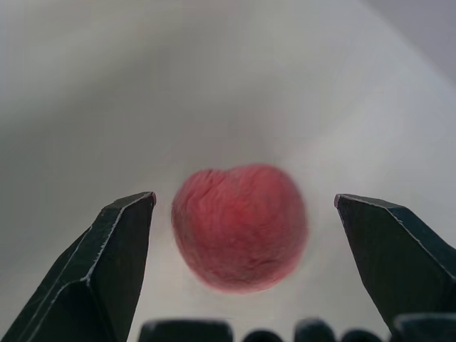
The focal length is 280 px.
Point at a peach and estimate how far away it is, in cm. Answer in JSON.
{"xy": [239, 226], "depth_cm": 10.1}
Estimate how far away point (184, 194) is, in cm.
11.1
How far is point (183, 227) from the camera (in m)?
0.108
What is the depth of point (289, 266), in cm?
11.4
